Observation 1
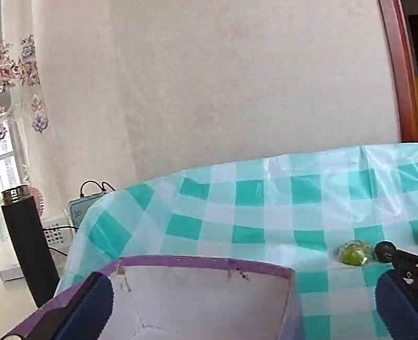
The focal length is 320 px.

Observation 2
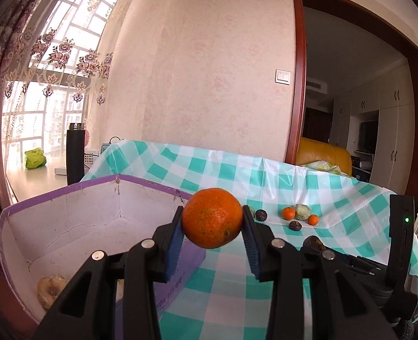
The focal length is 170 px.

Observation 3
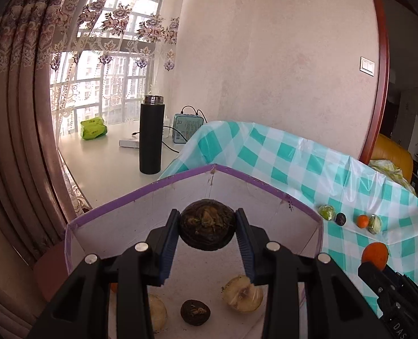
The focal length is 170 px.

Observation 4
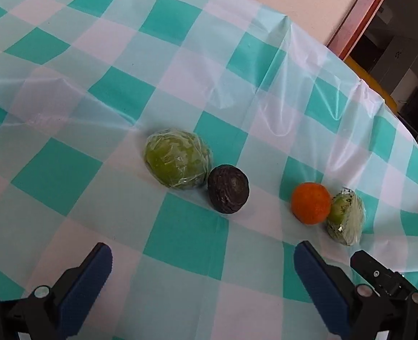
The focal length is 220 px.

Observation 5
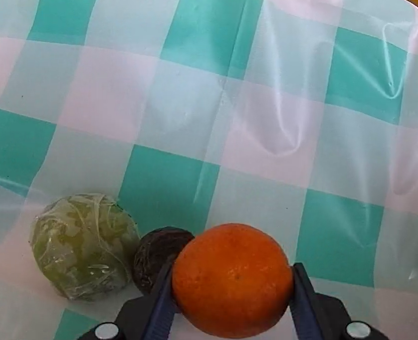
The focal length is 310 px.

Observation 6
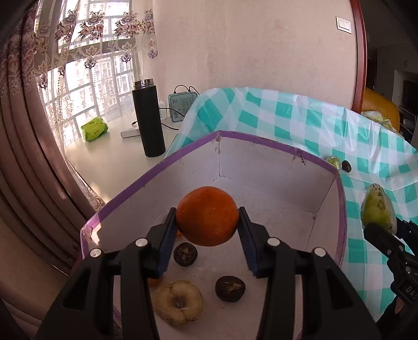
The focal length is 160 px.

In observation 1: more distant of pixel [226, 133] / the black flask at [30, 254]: pixel [226, 133]
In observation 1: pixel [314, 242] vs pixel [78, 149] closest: pixel [314, 242]
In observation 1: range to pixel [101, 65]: 934 millimetres
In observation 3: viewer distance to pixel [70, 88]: 608 millimetres
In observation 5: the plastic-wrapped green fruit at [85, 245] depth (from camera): 129 millimetres
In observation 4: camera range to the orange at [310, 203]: 204 millimetres
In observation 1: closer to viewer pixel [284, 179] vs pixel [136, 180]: pixel [284, 179]
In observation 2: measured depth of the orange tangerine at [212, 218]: 101 millimetres
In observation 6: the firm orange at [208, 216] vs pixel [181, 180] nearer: the firm orange at [208, 216]
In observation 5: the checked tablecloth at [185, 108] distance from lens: 194 millimetres
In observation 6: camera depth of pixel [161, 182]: 250 millimetres
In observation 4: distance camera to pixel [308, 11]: 450 millimetres
